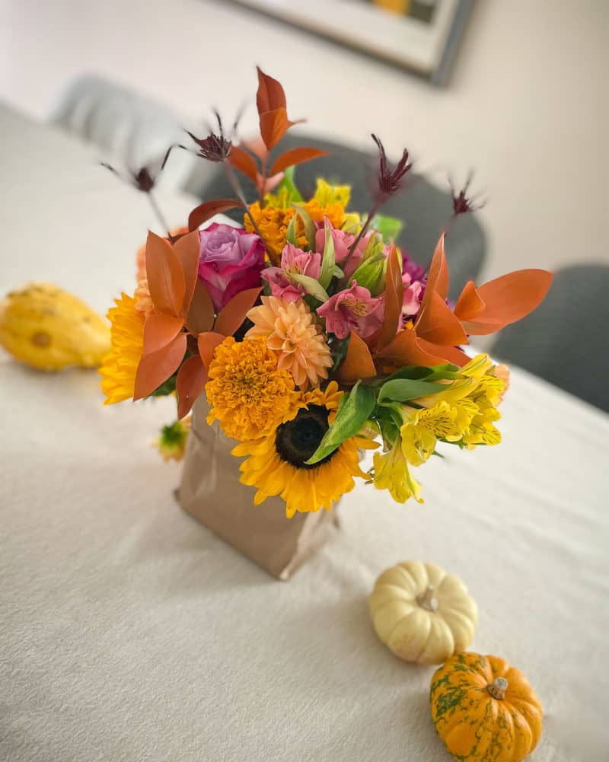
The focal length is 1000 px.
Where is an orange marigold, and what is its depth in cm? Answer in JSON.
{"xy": [247, 390], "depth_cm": 63.5}
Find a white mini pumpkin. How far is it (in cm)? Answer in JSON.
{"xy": [422, 613], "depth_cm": 76.7}
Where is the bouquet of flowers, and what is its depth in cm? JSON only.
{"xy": [311, 329], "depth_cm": 64.8}
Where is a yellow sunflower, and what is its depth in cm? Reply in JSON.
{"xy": [293, 454], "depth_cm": 67.7}
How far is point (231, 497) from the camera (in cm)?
77.8
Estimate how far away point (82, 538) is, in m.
0.794
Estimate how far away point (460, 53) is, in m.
1.843
